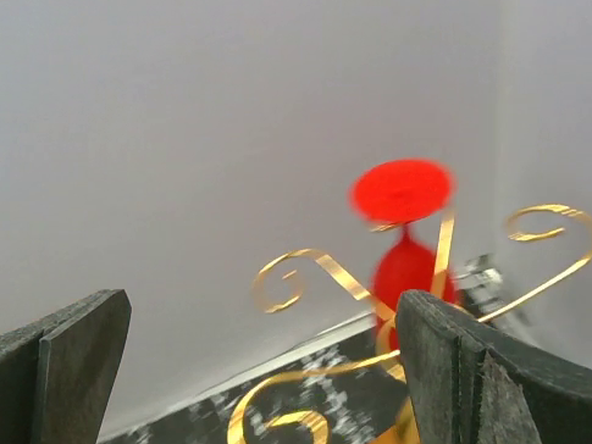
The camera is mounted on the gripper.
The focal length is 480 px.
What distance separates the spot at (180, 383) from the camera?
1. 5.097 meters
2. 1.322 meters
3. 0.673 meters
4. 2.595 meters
3
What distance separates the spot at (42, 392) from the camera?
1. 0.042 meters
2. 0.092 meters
2
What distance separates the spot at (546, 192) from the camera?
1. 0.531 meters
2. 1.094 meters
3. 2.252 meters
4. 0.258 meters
1
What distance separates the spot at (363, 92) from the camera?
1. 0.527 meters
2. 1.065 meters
1
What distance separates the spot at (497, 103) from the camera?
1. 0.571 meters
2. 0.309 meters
1
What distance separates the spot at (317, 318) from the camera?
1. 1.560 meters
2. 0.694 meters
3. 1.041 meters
2
